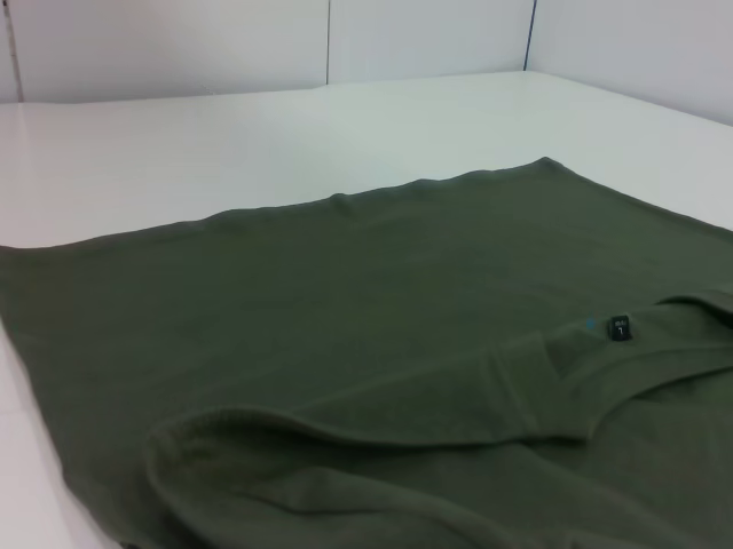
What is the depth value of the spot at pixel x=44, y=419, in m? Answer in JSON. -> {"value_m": 0.316}
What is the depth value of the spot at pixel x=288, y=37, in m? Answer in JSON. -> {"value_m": 0.872}
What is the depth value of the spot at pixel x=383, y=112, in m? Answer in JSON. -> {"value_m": 0.828}
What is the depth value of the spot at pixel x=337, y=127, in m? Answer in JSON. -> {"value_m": 0.759}
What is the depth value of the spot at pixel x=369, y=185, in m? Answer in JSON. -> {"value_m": 0.610}
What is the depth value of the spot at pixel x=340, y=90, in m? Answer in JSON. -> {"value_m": 0.906}
